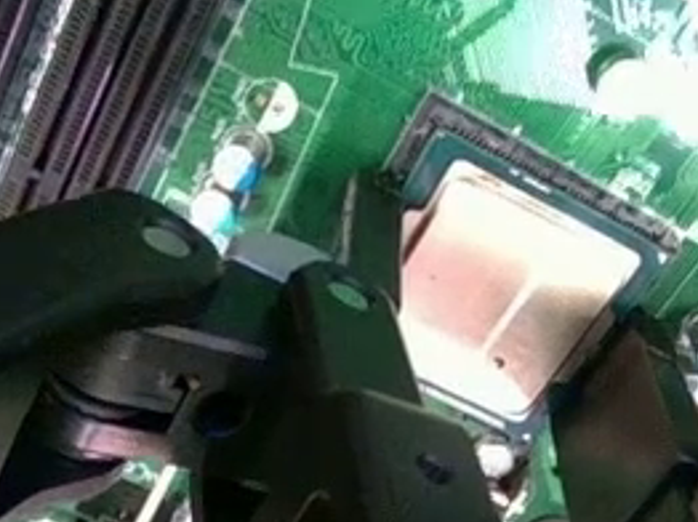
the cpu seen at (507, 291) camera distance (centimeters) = 15
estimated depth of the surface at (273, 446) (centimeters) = 10
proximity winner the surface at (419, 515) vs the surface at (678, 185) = surface at (419, 515)
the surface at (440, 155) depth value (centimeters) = 15
